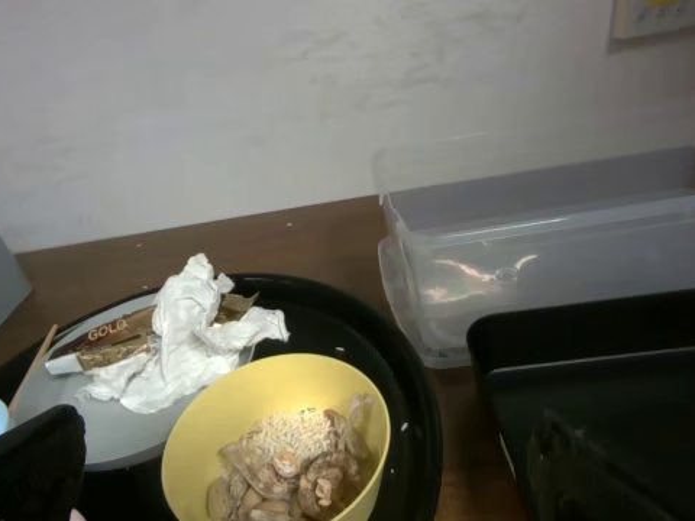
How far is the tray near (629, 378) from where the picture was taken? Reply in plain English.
Seen from the camera, the tray near (629, 378) lies at a depth of 30.8 cm.
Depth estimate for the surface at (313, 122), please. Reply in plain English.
The scene depth at the surface at (313, 122) is 57.1 cm.
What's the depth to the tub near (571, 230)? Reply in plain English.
The tub near (571, 230) lies at roughly 29.2 cm from the camera.
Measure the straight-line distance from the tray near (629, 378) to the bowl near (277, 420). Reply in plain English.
The direct distance between the tray near (629, 378) and the bowl near (277, 420) works out to 22.1 cm.
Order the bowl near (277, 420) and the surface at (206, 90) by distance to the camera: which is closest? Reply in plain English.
Between the bowl near (277, 420) and the surface at (206, 90), the lens is nearest to the bowl near (277, 420).
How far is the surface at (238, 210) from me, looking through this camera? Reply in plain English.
Seen from the camera, the surface at (238, 210) lies at a depth of 62.1 cm.
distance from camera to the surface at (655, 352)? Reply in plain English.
The camera is separated from the surface at (655, 352) by 32.3 cm.
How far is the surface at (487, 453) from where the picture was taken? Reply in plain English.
The distance from the camera to the surface at (487, 453) is 27.7 cm.
